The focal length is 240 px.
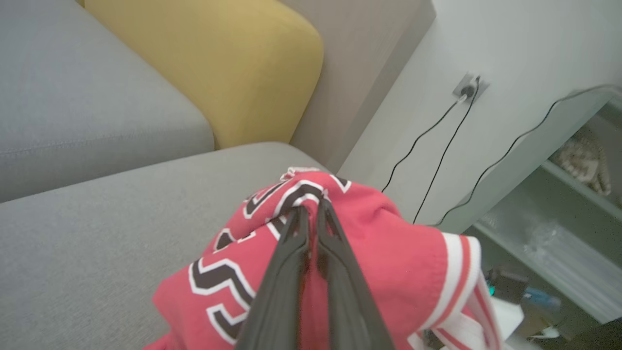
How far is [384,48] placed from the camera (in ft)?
2.470

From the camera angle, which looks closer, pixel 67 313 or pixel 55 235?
pixel 67 313

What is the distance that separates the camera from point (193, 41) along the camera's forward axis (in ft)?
2.419

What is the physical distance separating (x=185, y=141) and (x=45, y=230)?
40.1 centimetres

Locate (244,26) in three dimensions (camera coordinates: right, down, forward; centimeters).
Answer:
(-18.1, -43.1, 63.7)

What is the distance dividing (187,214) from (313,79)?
0.625m

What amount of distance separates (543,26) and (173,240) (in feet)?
3.808

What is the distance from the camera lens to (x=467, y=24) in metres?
0.805

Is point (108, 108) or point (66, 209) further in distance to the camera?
point (108, 108)

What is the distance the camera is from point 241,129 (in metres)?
0.742

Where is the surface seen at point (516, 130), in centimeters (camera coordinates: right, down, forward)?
(73.0, -19.5, 81.6)

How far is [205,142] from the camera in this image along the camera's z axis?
68.4 cm

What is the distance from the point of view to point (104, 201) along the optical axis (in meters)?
0.324

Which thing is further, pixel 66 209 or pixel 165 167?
pixel 165 167

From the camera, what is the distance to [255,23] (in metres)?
0.625

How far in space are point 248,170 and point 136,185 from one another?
20.7 centimetres

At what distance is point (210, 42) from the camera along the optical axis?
704 millimetres

